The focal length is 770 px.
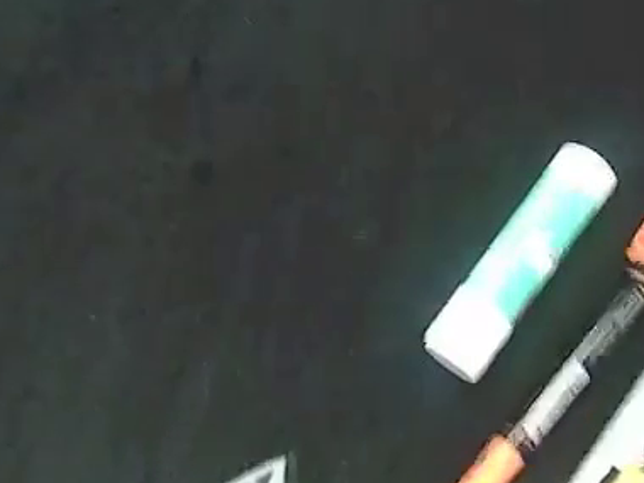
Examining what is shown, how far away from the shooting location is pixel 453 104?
0.260 metres

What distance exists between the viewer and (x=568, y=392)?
0.829ft

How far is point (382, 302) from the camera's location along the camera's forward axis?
25.2 cm

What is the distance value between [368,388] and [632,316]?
92mm

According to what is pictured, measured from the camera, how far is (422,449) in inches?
9.80

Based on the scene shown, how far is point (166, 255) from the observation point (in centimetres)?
24.9

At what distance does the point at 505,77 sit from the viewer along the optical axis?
26.3 cm

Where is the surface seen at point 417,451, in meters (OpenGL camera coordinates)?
(0.031, -0.069, -0.249)

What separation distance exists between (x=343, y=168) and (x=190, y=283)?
0.205 feet

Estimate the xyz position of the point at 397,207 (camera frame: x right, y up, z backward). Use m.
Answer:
(0.025, 0.011, -0.256)

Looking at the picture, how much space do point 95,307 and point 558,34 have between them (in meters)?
0.178

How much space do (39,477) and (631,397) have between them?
0.194 metres

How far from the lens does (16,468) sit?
24.0cm

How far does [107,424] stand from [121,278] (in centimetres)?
4.6

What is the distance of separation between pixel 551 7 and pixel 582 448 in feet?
0.487

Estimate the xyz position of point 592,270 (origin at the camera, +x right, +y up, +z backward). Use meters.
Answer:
(0.091, -0.010, -0.257)

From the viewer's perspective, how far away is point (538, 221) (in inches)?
9.95

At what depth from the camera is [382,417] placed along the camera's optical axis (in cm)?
24.9
